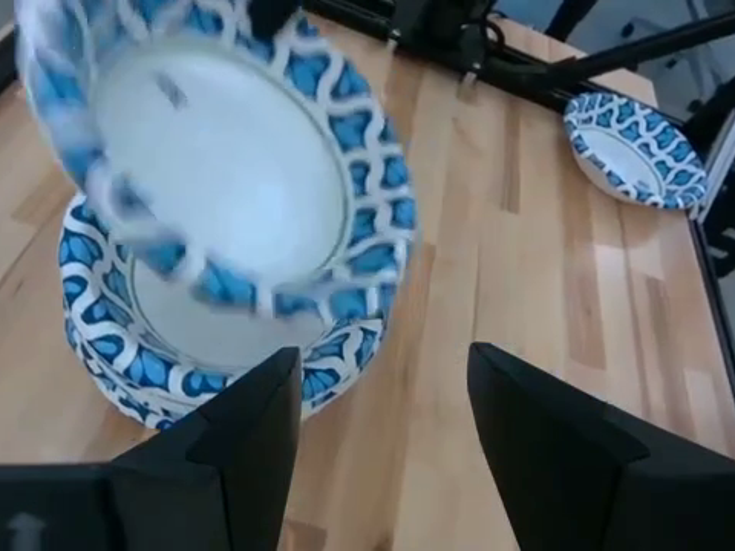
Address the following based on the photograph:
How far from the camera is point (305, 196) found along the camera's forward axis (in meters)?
0.256

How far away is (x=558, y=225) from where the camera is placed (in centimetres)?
54.3

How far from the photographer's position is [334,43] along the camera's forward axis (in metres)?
0.594

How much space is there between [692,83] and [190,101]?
337.3 cm

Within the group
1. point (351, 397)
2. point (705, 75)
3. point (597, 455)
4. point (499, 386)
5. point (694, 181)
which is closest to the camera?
point (597, 455)

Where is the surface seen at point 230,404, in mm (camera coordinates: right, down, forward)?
(-21, 20, 75)

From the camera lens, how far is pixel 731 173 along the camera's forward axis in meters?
0.712

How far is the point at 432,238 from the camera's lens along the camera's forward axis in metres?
0.474

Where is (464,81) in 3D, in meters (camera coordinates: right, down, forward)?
(0.121, -0.244, 0.633)

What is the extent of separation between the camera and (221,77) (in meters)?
0.239

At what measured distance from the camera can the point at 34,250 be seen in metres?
0.340

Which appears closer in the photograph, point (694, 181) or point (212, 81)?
point (212, 81)

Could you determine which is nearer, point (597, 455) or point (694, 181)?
point (597, 455)

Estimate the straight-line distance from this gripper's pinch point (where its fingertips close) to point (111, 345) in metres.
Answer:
0.167

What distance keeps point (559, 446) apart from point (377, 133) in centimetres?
21.6

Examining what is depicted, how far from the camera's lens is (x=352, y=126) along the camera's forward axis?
26.2 centimetres

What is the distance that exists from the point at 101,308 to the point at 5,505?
0.717ft

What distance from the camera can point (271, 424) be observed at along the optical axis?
0.076m

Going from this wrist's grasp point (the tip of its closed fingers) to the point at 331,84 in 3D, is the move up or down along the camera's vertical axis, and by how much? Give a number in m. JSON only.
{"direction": "up", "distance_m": 0.119}

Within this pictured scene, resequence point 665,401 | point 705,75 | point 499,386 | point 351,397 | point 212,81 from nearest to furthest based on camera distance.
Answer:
point 499,386 < point 212,81 < point 351,397 < point 665,401 < point 705,75

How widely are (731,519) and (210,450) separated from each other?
0.176ft

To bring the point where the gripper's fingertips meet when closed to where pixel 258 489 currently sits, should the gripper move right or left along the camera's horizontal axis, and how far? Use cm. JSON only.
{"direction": "left", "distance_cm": 1.9}

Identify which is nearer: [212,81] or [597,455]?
[597,455]

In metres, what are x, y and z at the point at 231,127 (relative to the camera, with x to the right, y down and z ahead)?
(-0.067, -0.073, 0.242)

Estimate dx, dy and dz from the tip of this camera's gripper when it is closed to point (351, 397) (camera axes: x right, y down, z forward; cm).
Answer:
(-1.5, 6.9, 25.3)

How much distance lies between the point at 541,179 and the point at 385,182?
1.224 ft

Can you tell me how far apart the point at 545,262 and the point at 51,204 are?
44.6 centimetres
